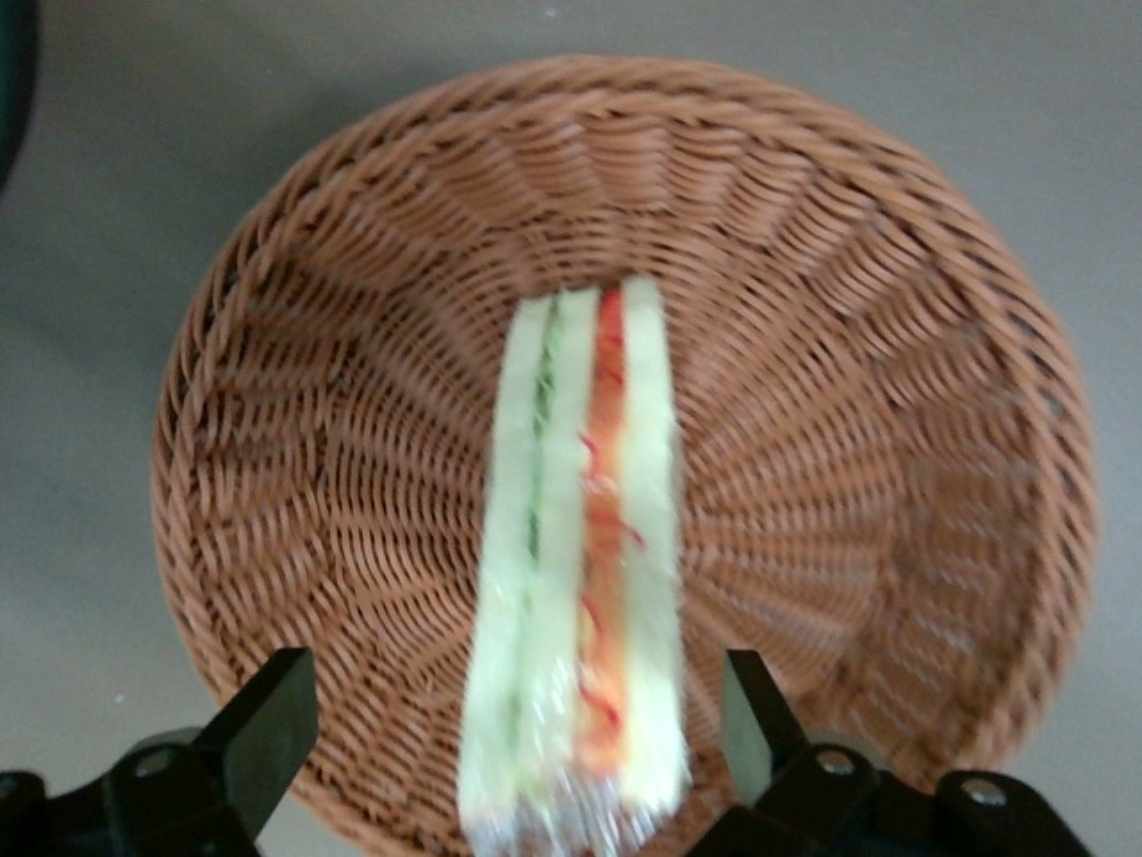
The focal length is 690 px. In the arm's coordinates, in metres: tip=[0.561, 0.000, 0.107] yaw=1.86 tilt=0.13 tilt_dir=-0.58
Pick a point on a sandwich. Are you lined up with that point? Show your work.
Sandwich: pixel (580, 538)
Spot straight below the gripper: (524, 659)
Gap right in the picture ≈ 0.012 m
Gap up in the picture ≈ 0.024 m
Picture right, in the arm's axes = (cos(yaw), sin(yaw)) = (cos(1.86), sin(1.86)) = (-0.285, 0.958)
Picture up, in the arm's axes = (-sin(yaw), cos(yaw)) = (-0.958, -0.285)
Move = gap right × picture right + gap up × picture up = 0.012 × (-0.285, 0.958) + 0.024 × (-0.958, -0.285) = (-0.026, 0.005) m
Goal = tip + move = (0.561, 0.000) + (-0.026, 0.005) = (0.535, 0.005) m
Distance to move = √((-0.026)² + 0.005²) = 0.026 m
Lined up (within 0.02 m)? 0.026 ≥ 0.02, so no
